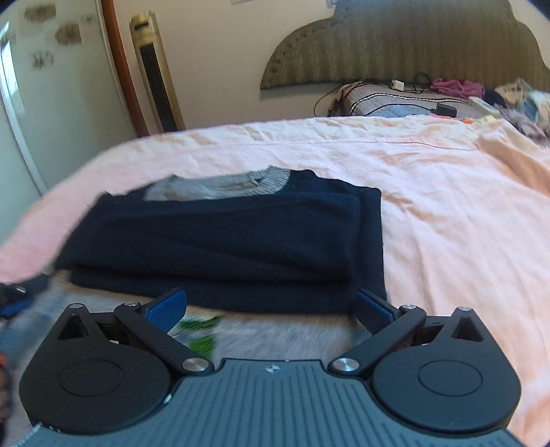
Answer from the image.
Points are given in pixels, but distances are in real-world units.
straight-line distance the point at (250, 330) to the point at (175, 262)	9.0 cm.
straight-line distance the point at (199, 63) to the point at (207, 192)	107.8 cm.
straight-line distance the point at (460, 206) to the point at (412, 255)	10.0 cm.
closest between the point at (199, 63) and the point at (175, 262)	The point at (175, 262).
